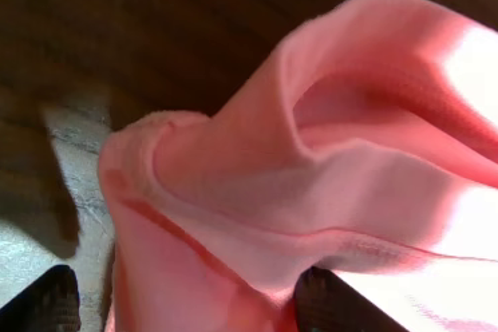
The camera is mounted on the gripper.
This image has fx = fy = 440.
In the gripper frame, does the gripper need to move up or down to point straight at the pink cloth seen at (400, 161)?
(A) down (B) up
B
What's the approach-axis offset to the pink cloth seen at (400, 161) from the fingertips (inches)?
0.5 in
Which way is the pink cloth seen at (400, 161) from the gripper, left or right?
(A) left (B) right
B
